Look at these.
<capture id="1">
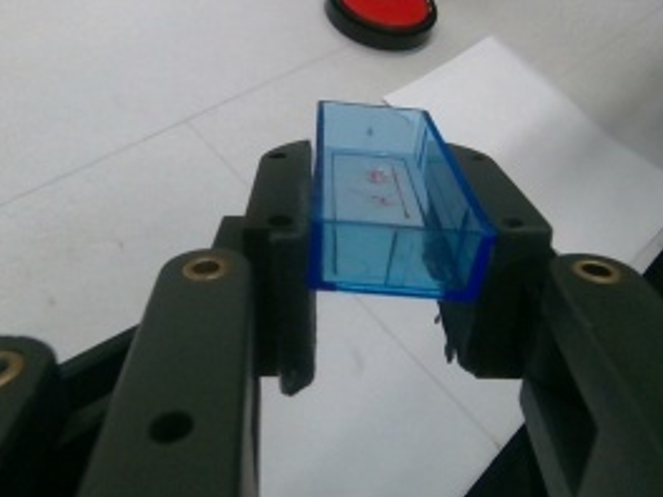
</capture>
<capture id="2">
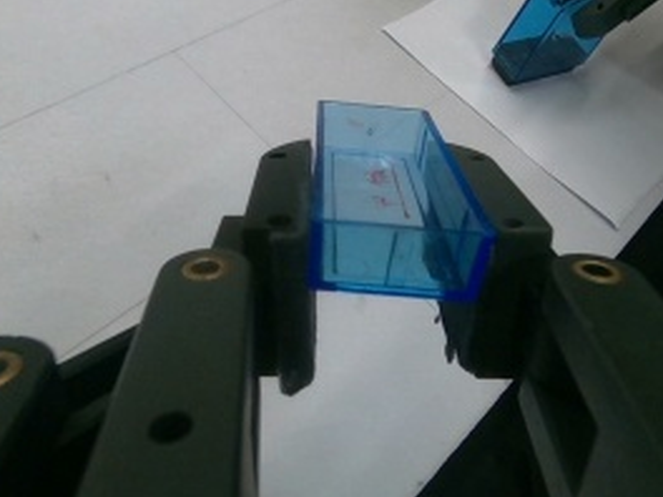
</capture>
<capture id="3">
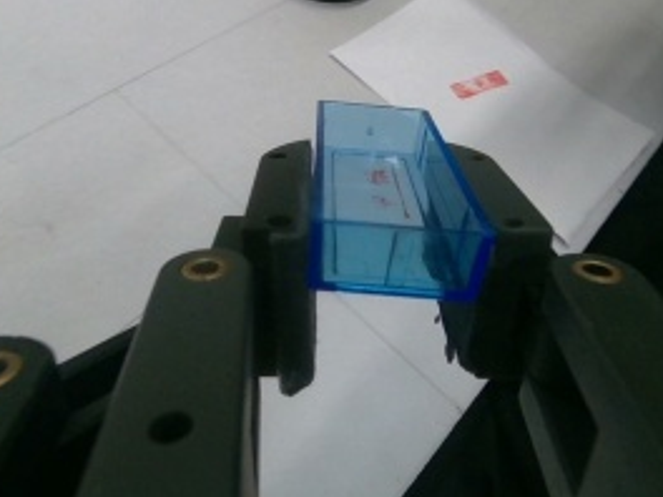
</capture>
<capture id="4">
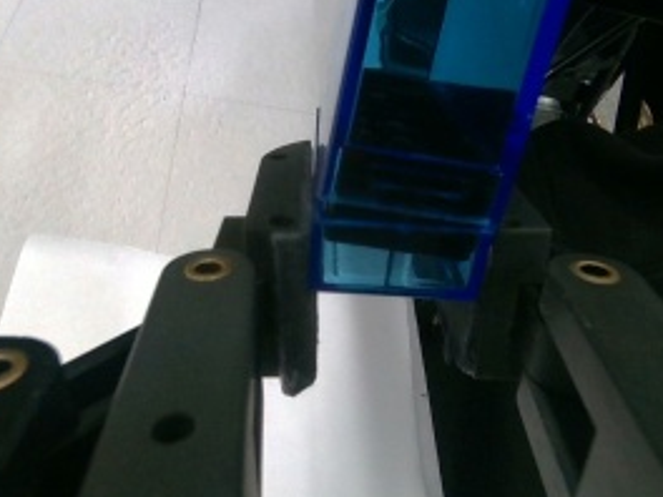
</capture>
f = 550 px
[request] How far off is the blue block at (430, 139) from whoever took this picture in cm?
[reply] 8.2 cm
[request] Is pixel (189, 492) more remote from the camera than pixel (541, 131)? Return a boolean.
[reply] false
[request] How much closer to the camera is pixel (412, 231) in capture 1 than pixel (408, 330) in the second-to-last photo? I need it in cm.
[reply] 12.4 cm
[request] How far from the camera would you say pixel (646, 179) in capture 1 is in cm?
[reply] 30.0 cm
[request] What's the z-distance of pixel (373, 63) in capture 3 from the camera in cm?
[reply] 27.8 cm
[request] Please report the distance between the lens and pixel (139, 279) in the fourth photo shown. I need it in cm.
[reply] 21.0 cm
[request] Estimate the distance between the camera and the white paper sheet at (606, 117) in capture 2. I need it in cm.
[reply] 27.6 cm
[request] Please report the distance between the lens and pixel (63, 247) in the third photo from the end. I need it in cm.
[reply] 18.7 cm
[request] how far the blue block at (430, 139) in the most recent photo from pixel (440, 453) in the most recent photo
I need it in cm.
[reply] 16.2 cm
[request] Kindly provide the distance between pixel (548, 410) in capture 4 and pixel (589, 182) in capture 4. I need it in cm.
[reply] 26.7 cm
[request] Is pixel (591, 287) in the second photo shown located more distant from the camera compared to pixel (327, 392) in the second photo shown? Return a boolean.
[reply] false
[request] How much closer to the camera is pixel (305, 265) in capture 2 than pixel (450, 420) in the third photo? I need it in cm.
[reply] 10.9 cm
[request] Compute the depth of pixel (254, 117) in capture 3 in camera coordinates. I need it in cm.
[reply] 24.6 cm
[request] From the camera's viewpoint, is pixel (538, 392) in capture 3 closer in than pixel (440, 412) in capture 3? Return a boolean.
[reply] true
